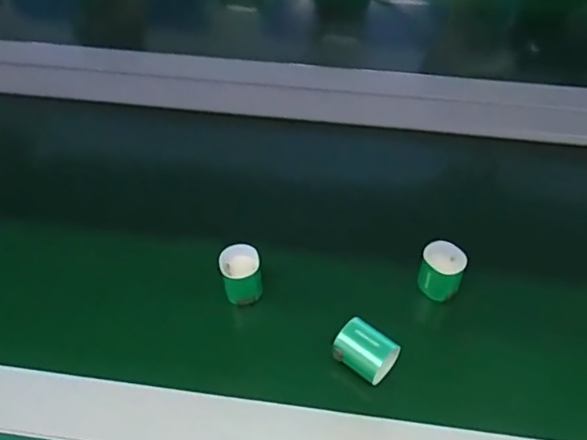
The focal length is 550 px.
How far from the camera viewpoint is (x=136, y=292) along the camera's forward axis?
1.656ft

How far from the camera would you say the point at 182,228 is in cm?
53.8

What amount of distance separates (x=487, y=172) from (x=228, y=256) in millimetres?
386

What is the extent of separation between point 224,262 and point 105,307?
0.159m

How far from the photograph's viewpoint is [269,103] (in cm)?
61.9

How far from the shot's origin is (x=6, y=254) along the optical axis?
1.591ft

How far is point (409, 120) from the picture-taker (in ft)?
2.102

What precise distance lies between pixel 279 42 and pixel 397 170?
17.98 inches

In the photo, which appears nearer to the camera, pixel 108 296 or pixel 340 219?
pixel 108 296

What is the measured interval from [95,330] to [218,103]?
0.273m

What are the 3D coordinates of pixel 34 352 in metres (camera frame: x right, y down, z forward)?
(-0.218, 0.111, 0.476)

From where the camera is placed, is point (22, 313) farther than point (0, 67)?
No

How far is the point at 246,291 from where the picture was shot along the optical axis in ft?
1.348

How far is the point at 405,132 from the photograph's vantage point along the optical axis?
654mm

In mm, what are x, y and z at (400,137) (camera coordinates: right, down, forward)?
(129, -100, 658)

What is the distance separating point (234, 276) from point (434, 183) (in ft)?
1.181

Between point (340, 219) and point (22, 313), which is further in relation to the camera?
point (340, 219)

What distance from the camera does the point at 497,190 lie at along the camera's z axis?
65.9cm

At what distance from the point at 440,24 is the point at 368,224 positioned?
0.628m

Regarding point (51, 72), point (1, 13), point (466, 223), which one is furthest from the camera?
point (1, 13)

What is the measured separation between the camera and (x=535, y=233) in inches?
25.93

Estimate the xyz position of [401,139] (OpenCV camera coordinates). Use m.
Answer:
(0.132, -0.098, 0.659)

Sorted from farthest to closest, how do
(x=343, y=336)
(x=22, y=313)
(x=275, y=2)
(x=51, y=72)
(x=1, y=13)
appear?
(x=1, y=13), (x=275, y=2), (x=51, y=72), (x=22, y=313), (x=343, y=336)
